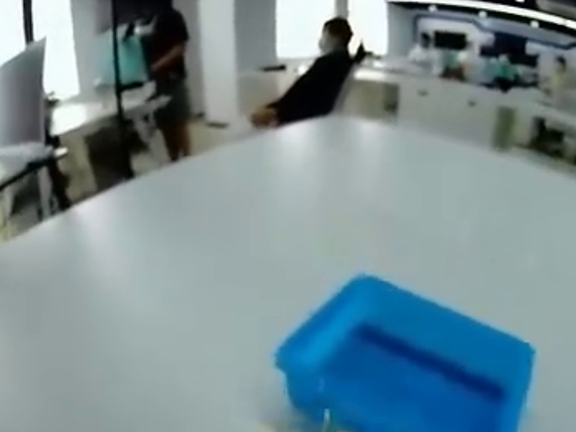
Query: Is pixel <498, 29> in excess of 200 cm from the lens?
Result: yes
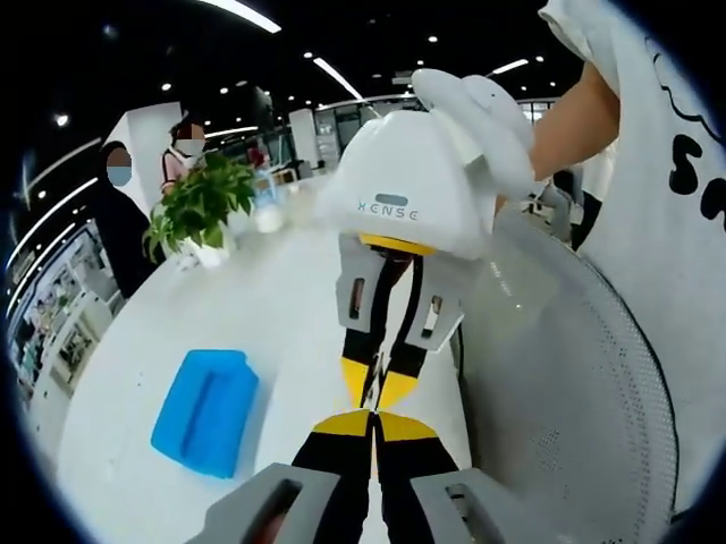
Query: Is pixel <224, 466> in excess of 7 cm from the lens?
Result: yes
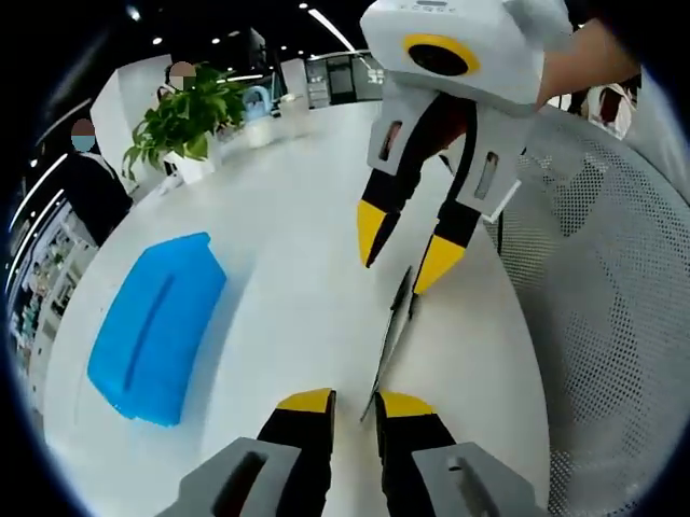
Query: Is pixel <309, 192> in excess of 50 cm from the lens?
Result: no
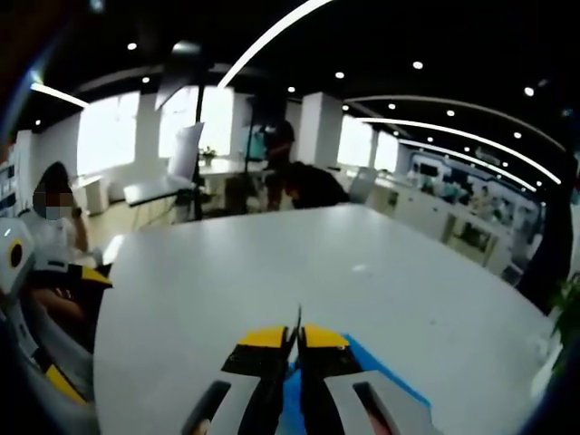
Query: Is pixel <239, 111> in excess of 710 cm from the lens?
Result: no
